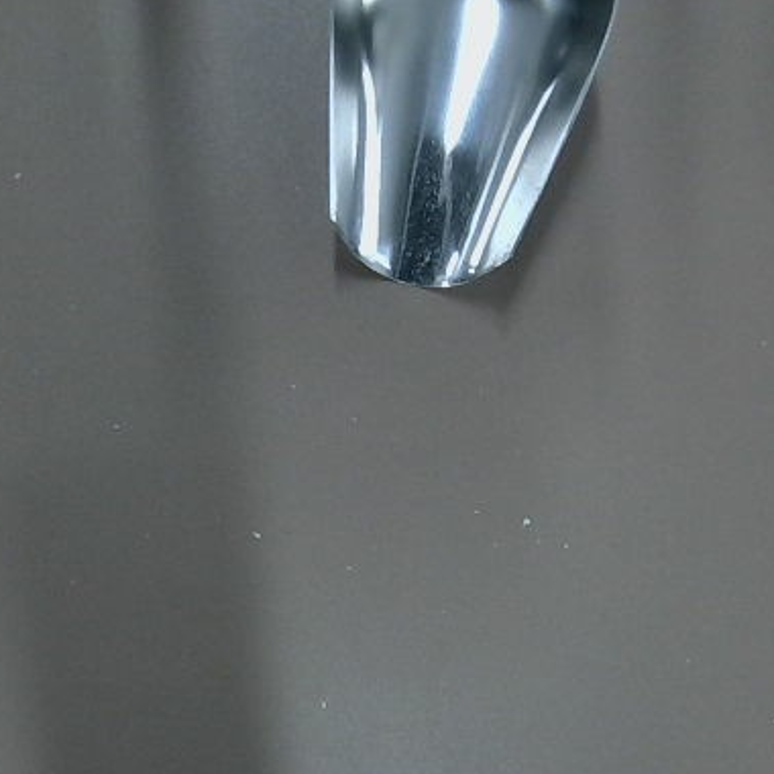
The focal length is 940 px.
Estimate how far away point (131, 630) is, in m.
0.365
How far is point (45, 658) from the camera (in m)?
0.365
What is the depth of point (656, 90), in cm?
36.4
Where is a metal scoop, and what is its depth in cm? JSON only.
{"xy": [463, 58], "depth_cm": 33.8}
